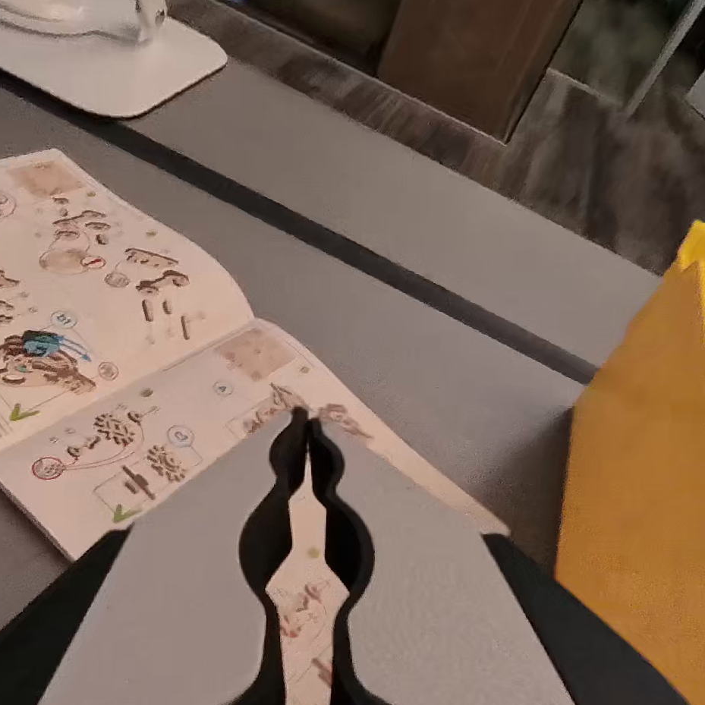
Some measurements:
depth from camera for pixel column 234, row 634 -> around 0.072 m
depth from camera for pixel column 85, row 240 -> around 0.289 m
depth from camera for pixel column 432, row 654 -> around 0.070 m
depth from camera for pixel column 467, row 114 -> around 2.693 m
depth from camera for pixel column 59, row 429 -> around 0.215 m
